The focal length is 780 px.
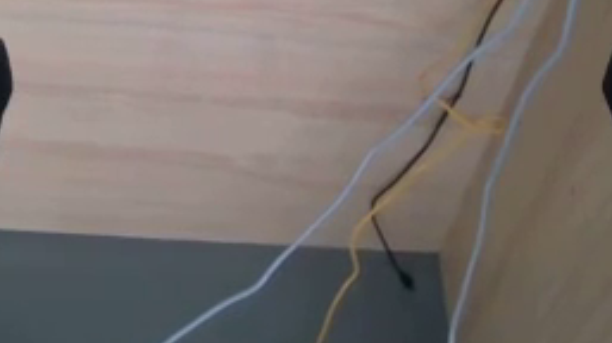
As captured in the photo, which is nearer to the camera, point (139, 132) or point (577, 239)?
point (577, 239)

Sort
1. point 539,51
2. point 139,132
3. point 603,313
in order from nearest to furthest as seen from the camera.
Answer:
point 603,313, point 539,51, point 139,132

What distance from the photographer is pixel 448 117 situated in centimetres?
105.1

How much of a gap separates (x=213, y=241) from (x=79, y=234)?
0.688 ft

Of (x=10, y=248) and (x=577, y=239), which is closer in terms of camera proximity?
(x=577, y=239)

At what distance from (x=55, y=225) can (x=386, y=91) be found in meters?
0.57

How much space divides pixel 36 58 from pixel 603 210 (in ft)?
2.18

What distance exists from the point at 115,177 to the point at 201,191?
5.01 inches

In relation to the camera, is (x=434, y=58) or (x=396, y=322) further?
(x=396, y=322)

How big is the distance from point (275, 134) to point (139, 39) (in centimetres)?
23.9

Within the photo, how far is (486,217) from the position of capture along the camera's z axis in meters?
1.09

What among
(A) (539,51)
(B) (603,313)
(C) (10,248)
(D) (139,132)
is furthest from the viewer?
(C) (10,248)

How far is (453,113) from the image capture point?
41.10 inches

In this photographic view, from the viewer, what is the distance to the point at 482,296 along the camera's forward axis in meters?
1.11

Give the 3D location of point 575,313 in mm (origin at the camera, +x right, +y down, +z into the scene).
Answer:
(275, 144, 856)

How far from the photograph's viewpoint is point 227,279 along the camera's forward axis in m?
1.23

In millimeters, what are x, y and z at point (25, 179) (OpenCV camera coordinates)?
(-412, 12, 1144)

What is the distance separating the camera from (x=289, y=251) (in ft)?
4.16

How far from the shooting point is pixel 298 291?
4.050 ft

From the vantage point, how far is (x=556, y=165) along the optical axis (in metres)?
0.90

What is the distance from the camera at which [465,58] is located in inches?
38.50

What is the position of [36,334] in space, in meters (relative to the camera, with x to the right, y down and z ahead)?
(-0.388, 0.233, 1.147)

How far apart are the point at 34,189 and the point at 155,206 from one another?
0.18m
